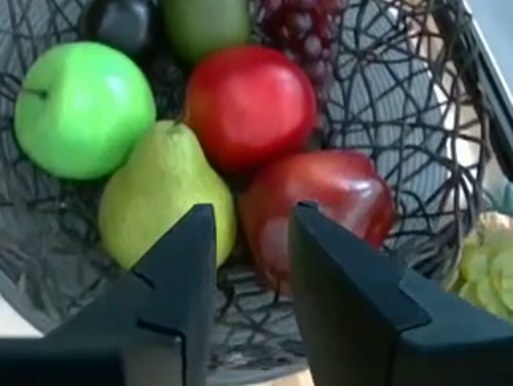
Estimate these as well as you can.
To remove the pear from the shot by discarding one half, right or left, which half goes?
Answer:
Left
Drawing a vertical line through the green apple, how many of the pear and the green apple lie strictly to its right in the picture: one or none?
Answer:
One
With pixel x increasing to the right, is the green apple's x-coordinate minus the image centre's x positive or negative?
Answer:
Negative
